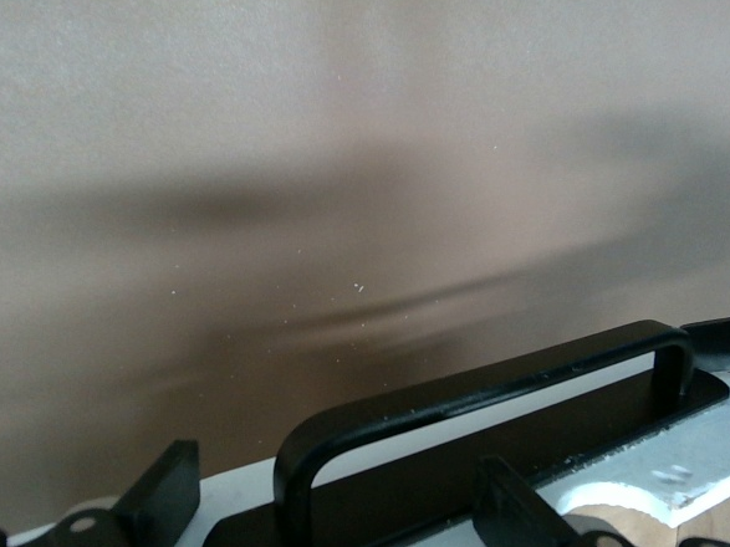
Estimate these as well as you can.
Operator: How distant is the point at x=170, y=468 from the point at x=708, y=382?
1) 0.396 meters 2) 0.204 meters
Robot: 2) 0.204 meters
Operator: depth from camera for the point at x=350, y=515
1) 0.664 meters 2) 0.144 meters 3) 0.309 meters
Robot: 2) 0.144 meters
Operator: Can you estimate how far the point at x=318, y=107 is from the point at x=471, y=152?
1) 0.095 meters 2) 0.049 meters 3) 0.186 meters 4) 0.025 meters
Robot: 1) 0.095 meters
